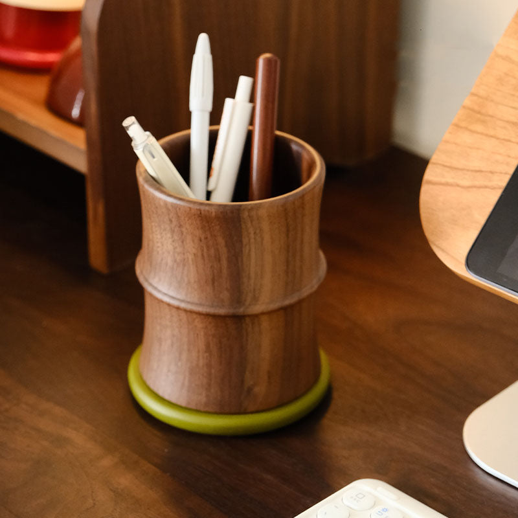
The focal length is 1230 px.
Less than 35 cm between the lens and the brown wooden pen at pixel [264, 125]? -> No.
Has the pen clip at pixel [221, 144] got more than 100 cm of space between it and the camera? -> No.
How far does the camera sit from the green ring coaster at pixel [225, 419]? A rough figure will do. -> It's 58 cm away.
